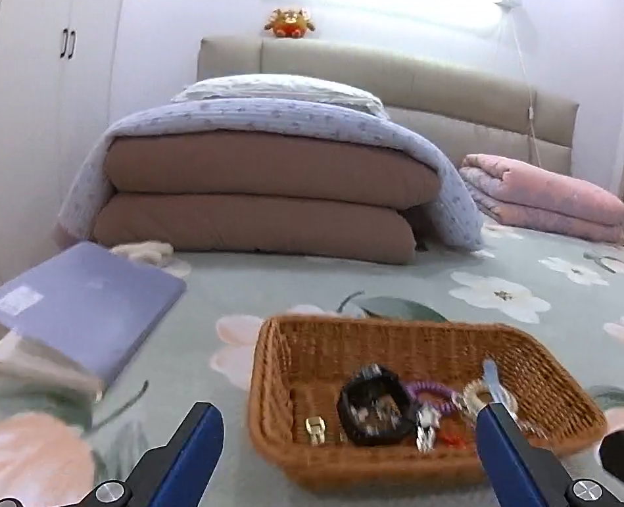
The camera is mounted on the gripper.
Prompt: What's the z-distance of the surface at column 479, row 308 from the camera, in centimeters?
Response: 59.8 cm

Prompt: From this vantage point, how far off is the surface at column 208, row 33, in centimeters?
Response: 175.7 cm

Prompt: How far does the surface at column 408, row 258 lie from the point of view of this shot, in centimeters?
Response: 76.3 cm

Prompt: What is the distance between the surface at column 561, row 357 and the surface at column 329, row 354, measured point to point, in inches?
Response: 13.1 in

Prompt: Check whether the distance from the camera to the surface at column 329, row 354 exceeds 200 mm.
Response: yes

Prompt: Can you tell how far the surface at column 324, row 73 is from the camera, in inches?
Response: 65.5 in

